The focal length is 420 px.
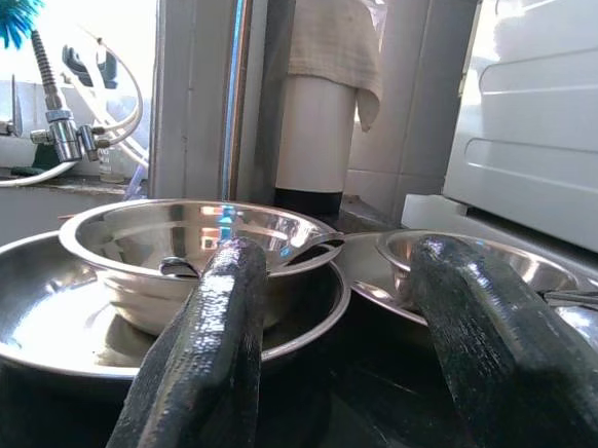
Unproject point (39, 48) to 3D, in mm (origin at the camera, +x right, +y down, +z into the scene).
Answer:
(-258, -174, 400)

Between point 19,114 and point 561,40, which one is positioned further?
point 19,114

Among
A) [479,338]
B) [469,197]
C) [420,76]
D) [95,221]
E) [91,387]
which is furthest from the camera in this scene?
[420,76]

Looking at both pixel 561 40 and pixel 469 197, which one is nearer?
pixel 561 40

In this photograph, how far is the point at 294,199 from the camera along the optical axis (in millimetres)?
521

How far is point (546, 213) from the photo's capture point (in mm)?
391

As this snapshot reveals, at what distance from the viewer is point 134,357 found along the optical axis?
19.2 centimetres

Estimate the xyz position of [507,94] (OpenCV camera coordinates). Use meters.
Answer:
(0.231, -0.145, 0.453)

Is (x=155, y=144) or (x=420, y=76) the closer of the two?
(x=155, y=144)

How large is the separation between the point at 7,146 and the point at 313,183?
42.8 centimetres

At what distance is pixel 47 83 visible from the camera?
410 millimetres

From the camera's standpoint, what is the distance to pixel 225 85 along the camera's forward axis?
354 mm

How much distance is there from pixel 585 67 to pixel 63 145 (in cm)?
50.6

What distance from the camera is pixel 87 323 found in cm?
21.1

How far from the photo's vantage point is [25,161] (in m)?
0.576

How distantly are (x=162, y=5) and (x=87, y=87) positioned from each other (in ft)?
0.987

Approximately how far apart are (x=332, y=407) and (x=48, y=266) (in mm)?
175

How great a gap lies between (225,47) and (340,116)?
20.4 cm

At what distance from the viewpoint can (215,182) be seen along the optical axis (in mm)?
372

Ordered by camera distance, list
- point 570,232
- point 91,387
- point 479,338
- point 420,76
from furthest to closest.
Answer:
1. point 420,76
2. point 570,232
3. point 91,387
4. point 479,338

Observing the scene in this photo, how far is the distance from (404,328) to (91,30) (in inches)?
24.33

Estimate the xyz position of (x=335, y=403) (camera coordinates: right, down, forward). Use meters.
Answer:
(0.017, 0.082, 0.188)

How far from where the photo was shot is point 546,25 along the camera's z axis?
40.7cm
